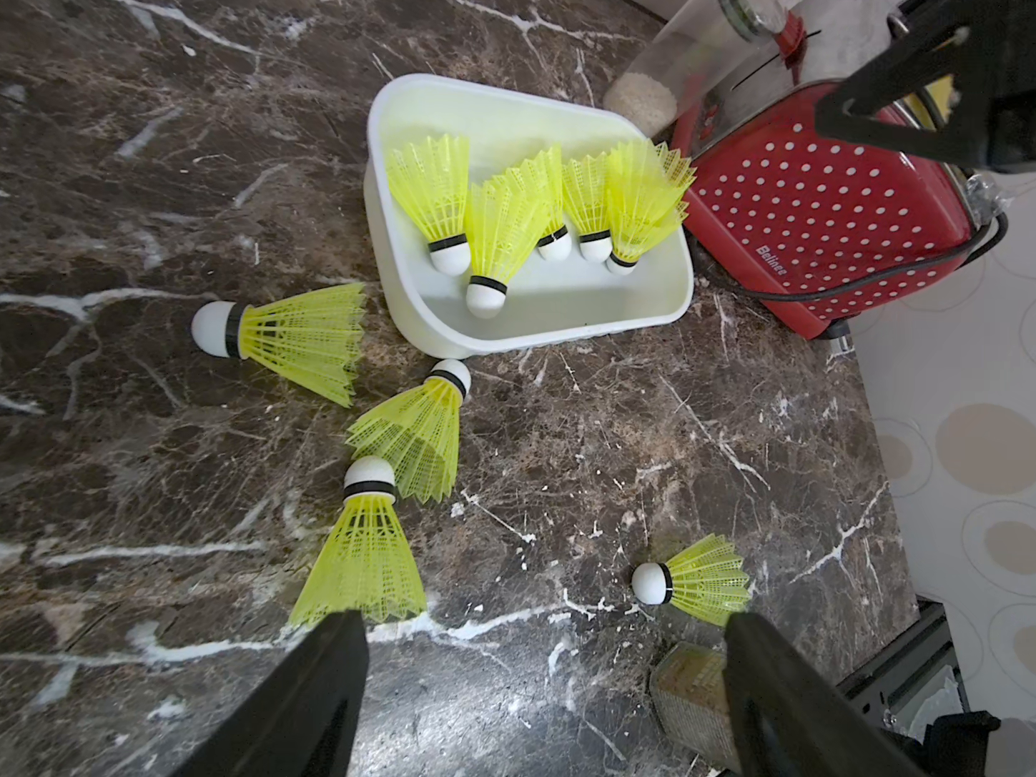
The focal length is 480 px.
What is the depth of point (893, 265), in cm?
45.3
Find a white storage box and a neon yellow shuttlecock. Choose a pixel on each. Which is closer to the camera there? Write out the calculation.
White storage box: pixel (565, 301), depth ≈ 39.2 cm
Neon yellow shuttlecock: pixel (408, 429), depth ≈ 24.8 cm
Comparison: 24.8 < 39.2
Answer: neon yellow shuttlecock
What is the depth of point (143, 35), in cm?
26.8
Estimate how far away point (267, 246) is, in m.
0.279
